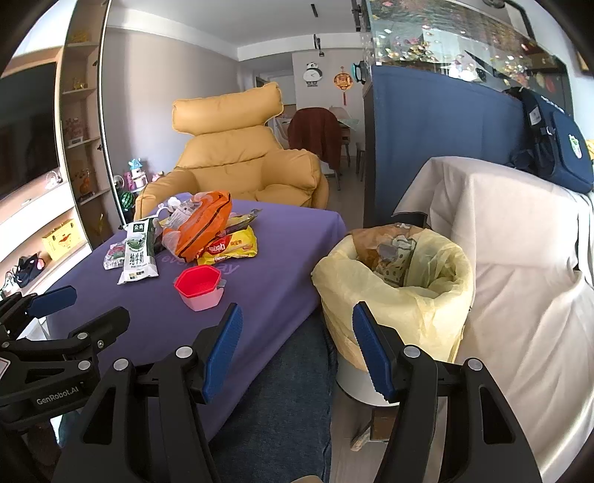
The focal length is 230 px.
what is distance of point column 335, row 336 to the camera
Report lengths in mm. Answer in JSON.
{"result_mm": 294}

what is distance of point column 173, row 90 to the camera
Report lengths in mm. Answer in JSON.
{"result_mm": 2154}

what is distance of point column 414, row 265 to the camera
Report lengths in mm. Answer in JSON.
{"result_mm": 355}

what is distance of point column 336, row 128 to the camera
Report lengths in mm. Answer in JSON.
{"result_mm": 1999}

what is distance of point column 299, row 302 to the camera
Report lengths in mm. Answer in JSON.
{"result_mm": 328}

